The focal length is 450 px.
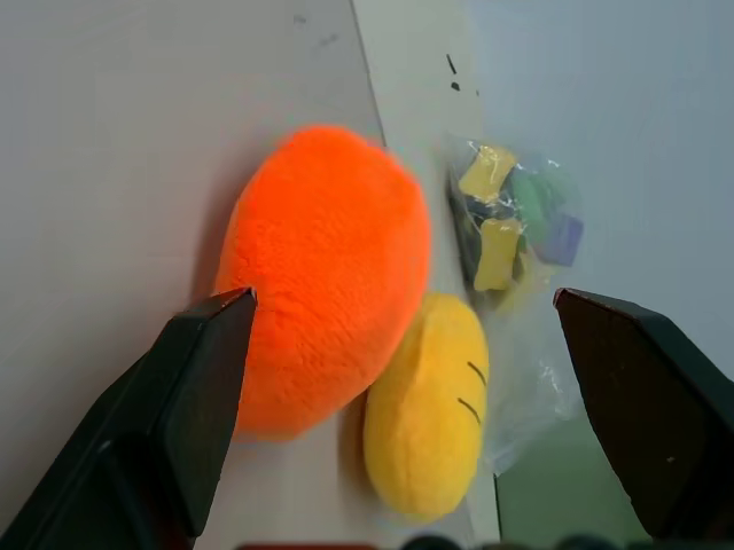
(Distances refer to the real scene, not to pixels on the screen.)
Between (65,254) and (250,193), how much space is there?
4.7 centimetres

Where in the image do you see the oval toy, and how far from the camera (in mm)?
(325, 276), 121 mm

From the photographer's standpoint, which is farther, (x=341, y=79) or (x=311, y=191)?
(x=341, y=79)

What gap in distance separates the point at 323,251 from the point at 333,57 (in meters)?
0.160

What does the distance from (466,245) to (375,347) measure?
0.278m

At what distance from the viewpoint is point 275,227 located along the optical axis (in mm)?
120

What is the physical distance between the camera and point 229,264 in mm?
117

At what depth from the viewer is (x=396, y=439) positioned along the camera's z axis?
17.4 centimetres

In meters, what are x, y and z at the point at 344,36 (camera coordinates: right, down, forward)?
(-0.012, -0.137, 0.257)

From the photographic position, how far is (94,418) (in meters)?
0.060

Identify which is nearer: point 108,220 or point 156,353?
point 156,353

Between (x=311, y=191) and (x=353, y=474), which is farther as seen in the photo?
(x=353, y=474)

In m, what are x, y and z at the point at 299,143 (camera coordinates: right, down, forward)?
(-0.020, -0.040, 0.137)

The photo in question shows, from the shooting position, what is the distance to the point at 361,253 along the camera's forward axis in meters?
0.128

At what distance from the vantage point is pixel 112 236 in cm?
10.8

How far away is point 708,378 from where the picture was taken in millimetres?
64

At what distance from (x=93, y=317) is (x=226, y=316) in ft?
0.133

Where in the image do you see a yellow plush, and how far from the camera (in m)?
[428,414], 0.181 m

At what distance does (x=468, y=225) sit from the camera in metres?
0.381
